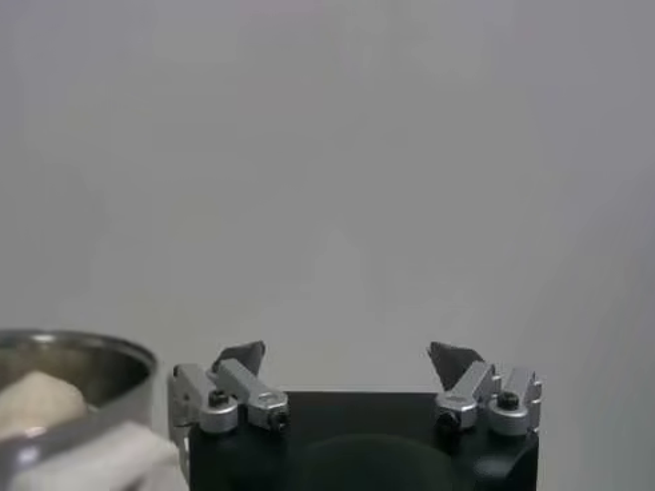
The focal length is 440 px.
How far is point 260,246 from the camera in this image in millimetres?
613

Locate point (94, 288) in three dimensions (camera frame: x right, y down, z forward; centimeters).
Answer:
(-34.4, 6.4, 64.8)

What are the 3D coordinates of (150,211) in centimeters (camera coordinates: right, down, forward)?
(-25.7, -4.9, 63.9)

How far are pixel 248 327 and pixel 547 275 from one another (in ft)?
1.258

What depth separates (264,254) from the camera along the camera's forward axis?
61.1 centimetres

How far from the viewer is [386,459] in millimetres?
130

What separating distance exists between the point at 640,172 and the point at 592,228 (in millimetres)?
78

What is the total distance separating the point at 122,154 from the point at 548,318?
0.601 metres

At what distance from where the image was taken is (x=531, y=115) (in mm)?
503

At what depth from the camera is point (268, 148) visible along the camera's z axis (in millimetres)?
613

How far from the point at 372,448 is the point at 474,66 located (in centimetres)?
51.7

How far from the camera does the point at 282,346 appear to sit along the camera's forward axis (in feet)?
1.948

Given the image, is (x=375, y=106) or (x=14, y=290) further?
(x=14, y=290)

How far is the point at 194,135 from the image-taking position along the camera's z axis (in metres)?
0.630

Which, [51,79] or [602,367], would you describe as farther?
[51,79]

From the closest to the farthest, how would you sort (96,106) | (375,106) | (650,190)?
(650,190) < (375,106) < (96,106)

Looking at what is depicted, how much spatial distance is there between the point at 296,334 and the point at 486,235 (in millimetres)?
272

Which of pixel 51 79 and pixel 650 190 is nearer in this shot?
pixel 650 190

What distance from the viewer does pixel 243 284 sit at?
618mm

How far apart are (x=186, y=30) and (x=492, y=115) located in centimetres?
43.8

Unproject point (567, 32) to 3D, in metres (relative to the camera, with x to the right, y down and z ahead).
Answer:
(0.281, -0.249, 0.517)

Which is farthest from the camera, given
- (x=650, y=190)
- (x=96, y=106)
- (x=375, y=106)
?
(x=96, y=106)

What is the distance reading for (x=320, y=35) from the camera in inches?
23.57
